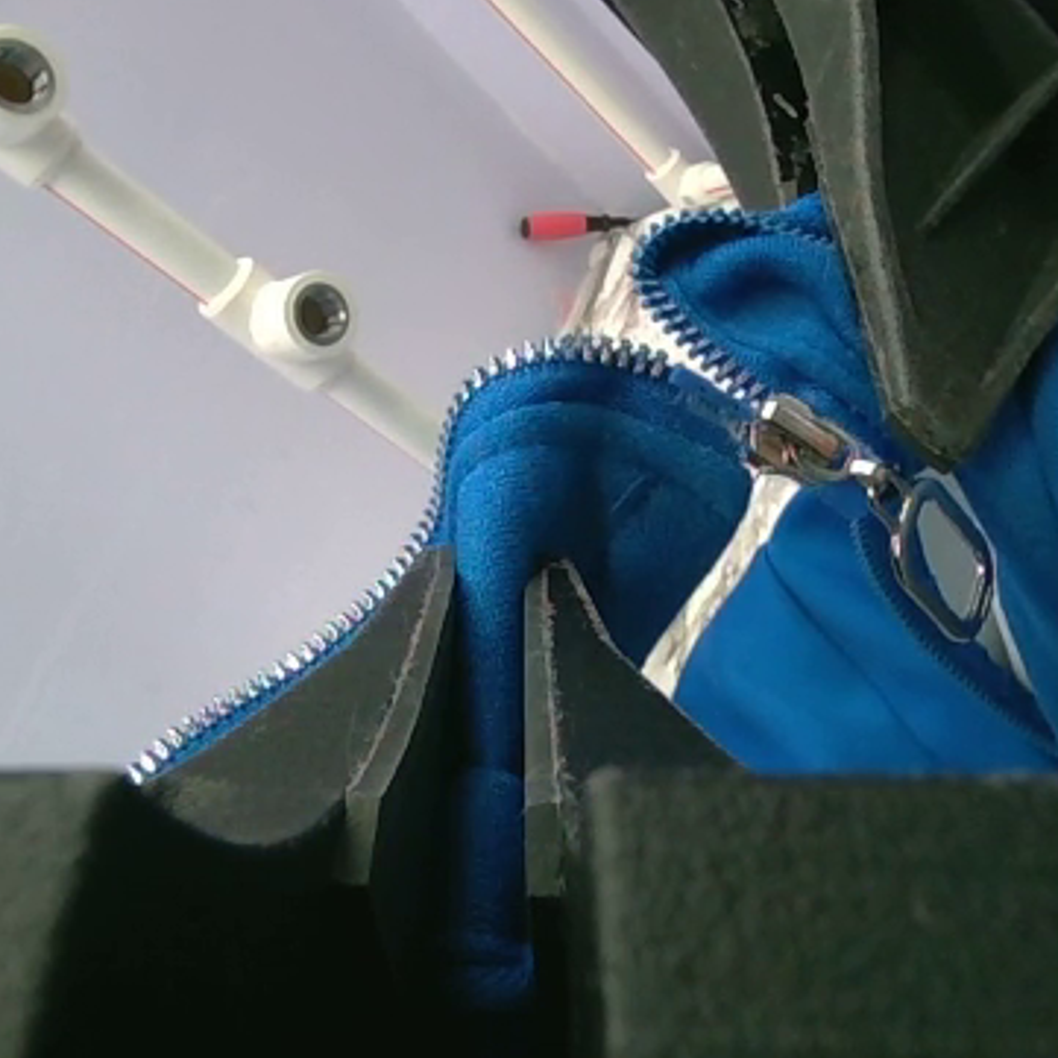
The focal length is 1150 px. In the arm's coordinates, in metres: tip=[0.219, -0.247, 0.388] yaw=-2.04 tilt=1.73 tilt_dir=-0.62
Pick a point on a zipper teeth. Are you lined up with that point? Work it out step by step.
Zipper teeth: at (628, 356)
Going straight down, the gripper lands at: (497, 581)
Gap right in the picture ≈ 0.029 m
Gap up in the picture ≈ 0.014 m
Picture right, in the arm's axes = (cos(yaw), sin(yaw)) = (cos(-2.04), sin(-2.04)) = (-0.452, -0.892)
Picture up, in the arm's axes = (-sin(yaw), cos(yaw)) = (0.892, -0.452)
Move = gap right × picture right + gap up × picture up = 0.029 × (-0.452, -0.892) + 0.014 × (0.892, -0.452) = (-0.001, -0.032) m
Target = tip + move = (0.219, -0.247) + (-0.001, -0.032) = (0.218, -0.279) m
Distance to move = √((-0.001)² + (-0.032)²) = 0.032 m
Lined up (within 0.02 m)? 0.032 ≥ 0.02, so no
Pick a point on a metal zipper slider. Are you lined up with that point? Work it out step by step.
Metal zipper slider: at (939, 555)
Going straight down, the gripper lands at: (497, 581)
Gap right in the picture ≈ 0.040 m
Gap up in the picture ≈ 0.016 m
Picture right, in the arm's axes = (cos(yaw), sin(yaw)) = (cos(-2.04), sin(-2.04)) = (-0.452, -0.892)
Picture up, in the arm's axes = (-sin(yaw), cos(yaw)) = (0.892, -0.452)
Move = gap right × picture right + gap up × picture up = 0.040 × (-0.452, -0.892) + 0.016 × (0.892, -0.452) = (-0.004, -0.043) m
Target = tip + move = (0.219, -0.247) + (-0.004, -0.043) = (0.215, -0.290) m
Distance to move = √((-0.004)² + (-0.043)²) = 0.043 m
Lined up (within 0.02 m)? 0.043 ≥ 0.02, so no
